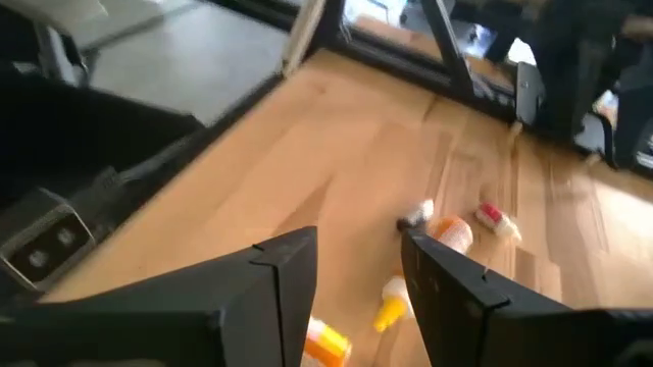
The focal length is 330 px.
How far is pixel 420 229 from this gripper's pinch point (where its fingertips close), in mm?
214

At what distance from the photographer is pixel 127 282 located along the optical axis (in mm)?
233

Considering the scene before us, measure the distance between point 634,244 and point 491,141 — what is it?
188 millimetres

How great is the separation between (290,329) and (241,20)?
55.0 centimetres

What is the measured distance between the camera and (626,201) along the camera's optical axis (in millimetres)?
407

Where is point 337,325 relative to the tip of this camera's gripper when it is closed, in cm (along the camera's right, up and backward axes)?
(-0.7, -8.5, -13.3)

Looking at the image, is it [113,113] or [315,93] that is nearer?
[113,113]

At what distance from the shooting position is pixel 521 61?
1.769ft

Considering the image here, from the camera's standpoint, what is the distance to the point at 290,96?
41.4 centimetres

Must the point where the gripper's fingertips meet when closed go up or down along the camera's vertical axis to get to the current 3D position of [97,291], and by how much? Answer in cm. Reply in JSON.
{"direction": "down", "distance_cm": 5.4}

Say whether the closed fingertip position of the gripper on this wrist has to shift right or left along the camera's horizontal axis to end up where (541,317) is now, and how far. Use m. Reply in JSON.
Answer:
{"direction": "right", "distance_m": 0.018}

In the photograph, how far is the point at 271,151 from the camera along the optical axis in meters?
0.346

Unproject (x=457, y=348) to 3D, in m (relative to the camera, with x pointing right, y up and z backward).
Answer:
(0.027, -0.034, -0.070)

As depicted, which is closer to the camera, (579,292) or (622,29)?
(622,29)

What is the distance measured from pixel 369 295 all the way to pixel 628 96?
232 mm

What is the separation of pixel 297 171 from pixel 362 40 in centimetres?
28.5

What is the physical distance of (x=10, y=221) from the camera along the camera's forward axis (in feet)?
0.620

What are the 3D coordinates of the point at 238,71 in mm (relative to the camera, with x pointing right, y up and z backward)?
(-121, 147, -427)

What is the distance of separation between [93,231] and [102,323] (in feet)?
0.816

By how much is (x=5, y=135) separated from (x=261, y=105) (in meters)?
0.235

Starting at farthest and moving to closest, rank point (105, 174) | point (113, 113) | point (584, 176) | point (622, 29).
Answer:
1. point (584, 176)
2. point (113, 113)
3. point (105, 174)
4. point (622, 29)

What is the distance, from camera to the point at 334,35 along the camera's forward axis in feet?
1.606

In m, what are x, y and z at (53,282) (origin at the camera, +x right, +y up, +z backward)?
(-0.184, -0.064, -0.216)

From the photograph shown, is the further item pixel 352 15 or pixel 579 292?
pixel 352 15

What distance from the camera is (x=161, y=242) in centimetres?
25.8

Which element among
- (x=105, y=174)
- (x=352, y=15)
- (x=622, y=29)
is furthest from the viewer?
(x=352, y=15)

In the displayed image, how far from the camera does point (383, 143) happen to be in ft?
1.277
